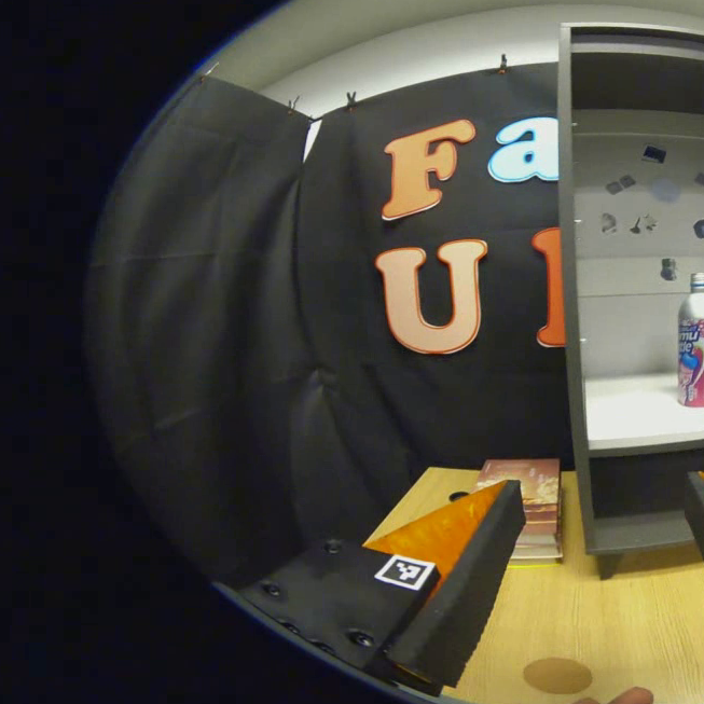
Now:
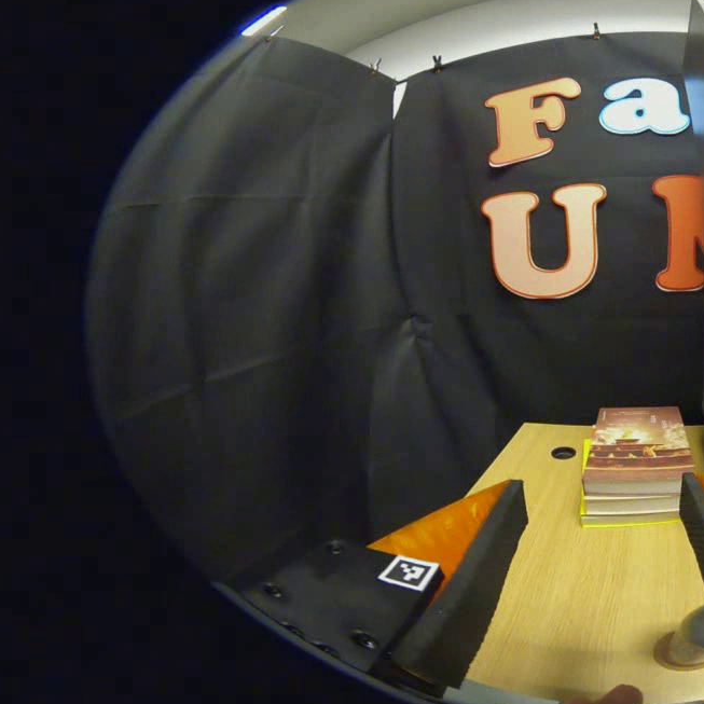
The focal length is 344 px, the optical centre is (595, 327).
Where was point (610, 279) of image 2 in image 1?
[494, 335]
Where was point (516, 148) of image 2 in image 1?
[407, 200]
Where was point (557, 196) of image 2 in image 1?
[442, 252]
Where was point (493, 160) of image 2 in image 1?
[385, 213]
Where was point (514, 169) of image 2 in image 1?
[405, 223]
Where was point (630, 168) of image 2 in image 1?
[513, 220]
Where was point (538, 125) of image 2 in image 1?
[429, 174]
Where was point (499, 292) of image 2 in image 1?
[395, 346]
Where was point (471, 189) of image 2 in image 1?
[368, 241]
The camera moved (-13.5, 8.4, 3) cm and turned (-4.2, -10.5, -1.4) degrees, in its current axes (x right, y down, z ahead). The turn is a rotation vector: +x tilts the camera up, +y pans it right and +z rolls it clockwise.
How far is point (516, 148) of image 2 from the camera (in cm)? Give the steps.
Match in image 1: (407, 200)
Lens distortion: too large to triangulate
Depth by eye ≈ 79.1 cm
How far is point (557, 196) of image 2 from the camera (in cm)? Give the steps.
Match in image 1: (442, 252)
Lens distortion: too large to triangulate
Depth by eye ≈ 80.1 cm
